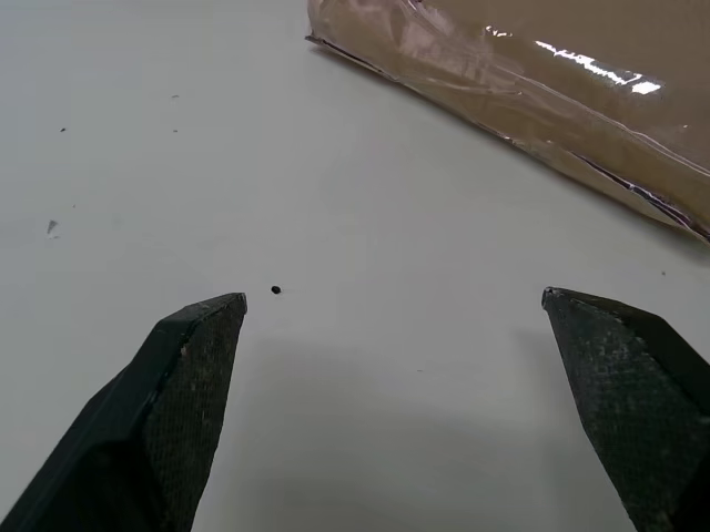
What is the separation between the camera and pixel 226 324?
91mm

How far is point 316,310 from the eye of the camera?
0.130 metres

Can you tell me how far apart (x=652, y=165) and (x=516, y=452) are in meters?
0.098

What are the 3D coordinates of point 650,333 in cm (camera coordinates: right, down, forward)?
(4.9, 1.1, 7.1)

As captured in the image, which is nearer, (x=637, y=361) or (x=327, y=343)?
(x=637, y=361)

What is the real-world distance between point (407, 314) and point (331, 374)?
0.030 metres

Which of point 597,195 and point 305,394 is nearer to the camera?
point 305,394

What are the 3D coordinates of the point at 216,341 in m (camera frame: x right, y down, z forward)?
(-0.026, 0.014, 0.085)

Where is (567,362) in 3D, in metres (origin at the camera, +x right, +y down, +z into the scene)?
(0.045, 0.020, 0.091)

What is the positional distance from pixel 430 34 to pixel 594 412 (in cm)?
15.0

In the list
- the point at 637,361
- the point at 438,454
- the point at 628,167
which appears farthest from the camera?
the point at 628,167

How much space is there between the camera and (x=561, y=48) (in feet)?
0.458

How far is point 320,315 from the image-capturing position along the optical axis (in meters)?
0.129

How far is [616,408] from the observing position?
75 mm

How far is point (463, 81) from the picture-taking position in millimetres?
167

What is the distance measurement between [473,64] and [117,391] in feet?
0.517

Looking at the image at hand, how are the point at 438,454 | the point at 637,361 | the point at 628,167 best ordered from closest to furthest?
the point at 637,361 < the point at 438,454 < the point at 628,167

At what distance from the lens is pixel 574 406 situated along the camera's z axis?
99 mm

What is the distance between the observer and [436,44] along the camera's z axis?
17.0 centimetres

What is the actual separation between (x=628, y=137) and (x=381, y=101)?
110mm

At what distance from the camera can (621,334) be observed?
0.074 meters

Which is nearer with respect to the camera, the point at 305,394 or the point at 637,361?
the point at 637,361
